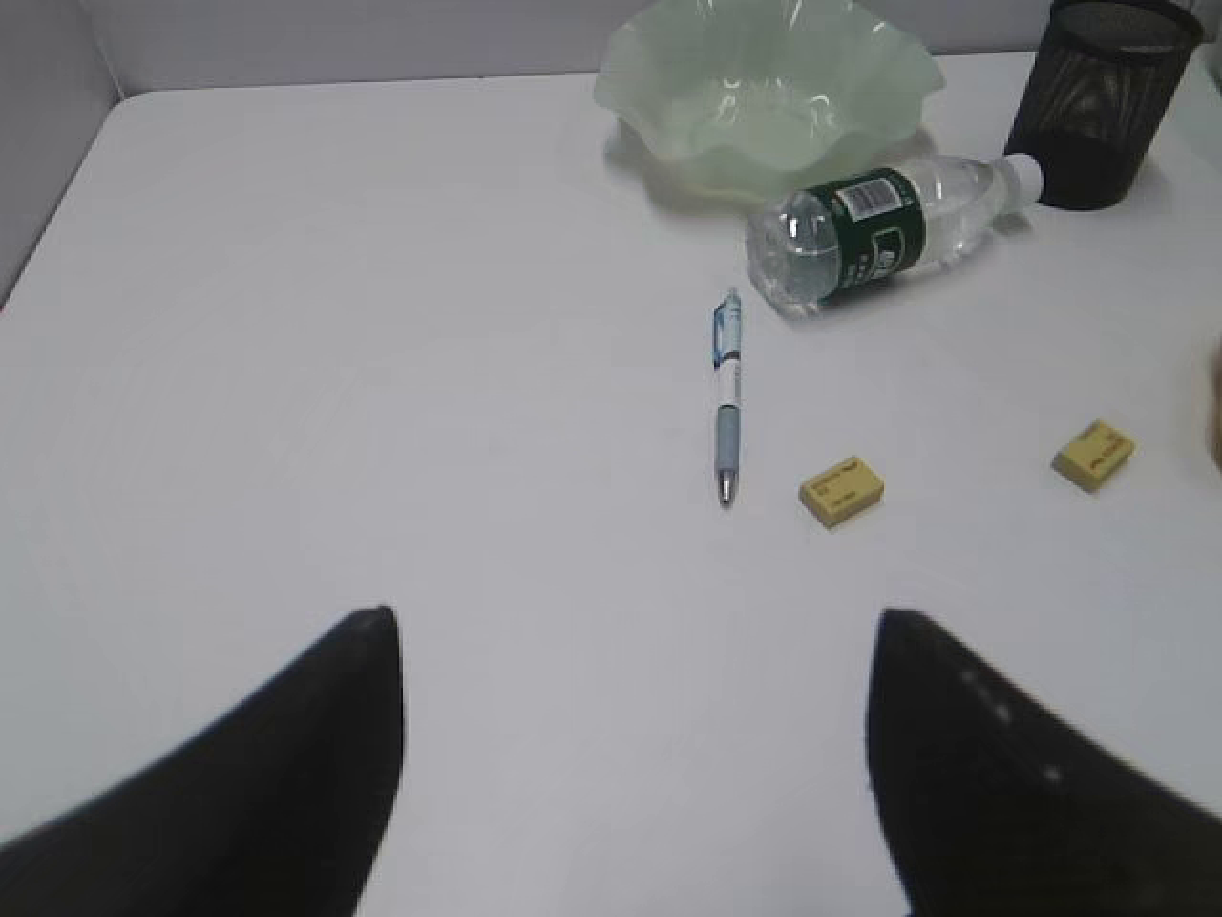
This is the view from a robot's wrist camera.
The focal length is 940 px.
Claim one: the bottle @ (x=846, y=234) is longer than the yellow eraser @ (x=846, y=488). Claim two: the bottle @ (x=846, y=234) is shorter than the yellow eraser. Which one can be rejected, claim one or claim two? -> Claim two
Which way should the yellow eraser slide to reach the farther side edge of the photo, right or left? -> Left
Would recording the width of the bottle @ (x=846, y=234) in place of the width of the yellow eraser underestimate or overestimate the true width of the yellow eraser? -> Overestimate
